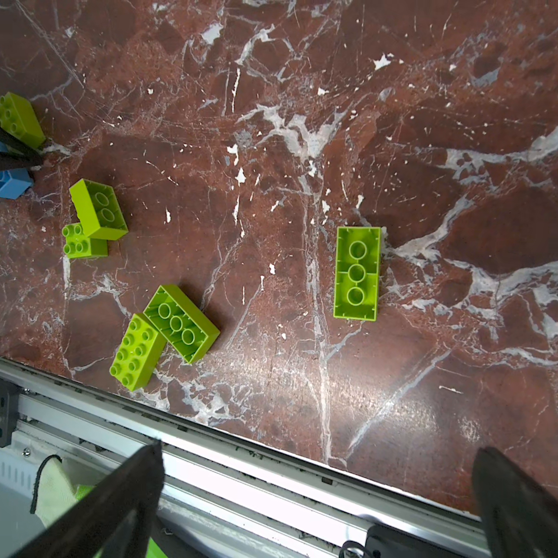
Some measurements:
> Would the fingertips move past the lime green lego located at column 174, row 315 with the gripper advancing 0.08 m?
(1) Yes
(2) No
(2)
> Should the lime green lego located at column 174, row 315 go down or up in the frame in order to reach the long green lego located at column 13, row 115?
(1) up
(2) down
(1)
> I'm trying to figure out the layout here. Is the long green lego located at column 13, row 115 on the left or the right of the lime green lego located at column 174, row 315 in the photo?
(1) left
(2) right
(1)
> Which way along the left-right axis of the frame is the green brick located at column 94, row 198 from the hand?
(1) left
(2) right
(1)
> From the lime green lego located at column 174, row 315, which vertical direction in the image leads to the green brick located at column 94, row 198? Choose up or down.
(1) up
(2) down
(1)
